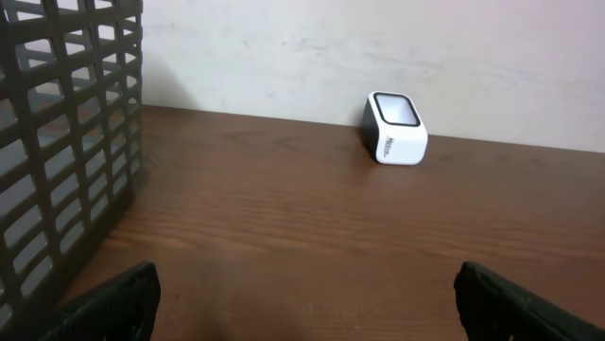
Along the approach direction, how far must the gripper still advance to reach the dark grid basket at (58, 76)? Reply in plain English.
4.5 inches along the approach axis.
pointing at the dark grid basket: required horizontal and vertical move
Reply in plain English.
Move the gripper 5.7 inches left and 1.7 inches up.
